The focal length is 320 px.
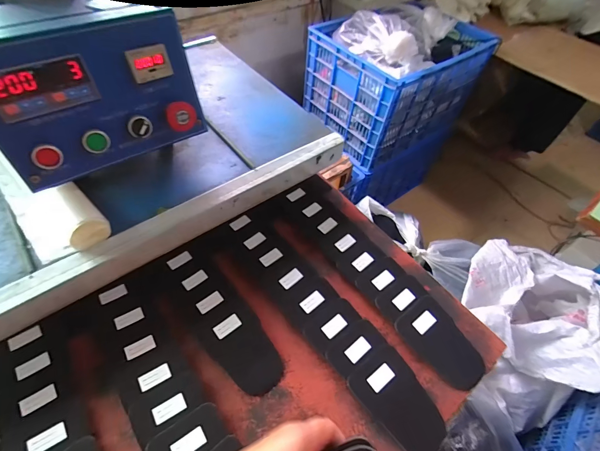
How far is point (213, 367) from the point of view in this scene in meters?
0.467

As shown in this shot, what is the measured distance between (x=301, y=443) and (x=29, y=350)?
0.428 metres

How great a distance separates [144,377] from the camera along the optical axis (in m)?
0.447

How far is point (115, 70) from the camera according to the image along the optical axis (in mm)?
372

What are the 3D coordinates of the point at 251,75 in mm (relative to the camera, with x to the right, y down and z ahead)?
(-114, -355, 749)

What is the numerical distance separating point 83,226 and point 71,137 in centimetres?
11.3

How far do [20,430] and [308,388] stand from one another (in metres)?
0.371

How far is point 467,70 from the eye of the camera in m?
1.204

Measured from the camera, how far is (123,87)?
0.386m

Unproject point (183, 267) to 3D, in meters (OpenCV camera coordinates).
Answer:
(-0.206, 0.073, 0.561)

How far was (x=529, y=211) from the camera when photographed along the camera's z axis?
1836 mm

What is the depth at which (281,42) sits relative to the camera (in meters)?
1.372

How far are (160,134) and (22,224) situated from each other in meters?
0.231

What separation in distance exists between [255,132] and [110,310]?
400mm

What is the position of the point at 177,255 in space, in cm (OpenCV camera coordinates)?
(-22.1, 5.5, 57.2)

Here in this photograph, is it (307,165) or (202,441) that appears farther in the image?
(307,165)

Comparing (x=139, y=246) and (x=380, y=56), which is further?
(x=380, y=56)

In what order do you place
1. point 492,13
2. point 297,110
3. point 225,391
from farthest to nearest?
point 492,13
point 297,110
point 225,391

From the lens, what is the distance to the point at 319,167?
614 mm

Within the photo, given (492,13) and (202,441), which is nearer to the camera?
(202,441)

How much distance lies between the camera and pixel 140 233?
17.99 inches

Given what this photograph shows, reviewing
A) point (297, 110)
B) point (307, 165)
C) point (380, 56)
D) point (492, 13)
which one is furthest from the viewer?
point (492, 13)

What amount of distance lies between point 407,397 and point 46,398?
49.4cm
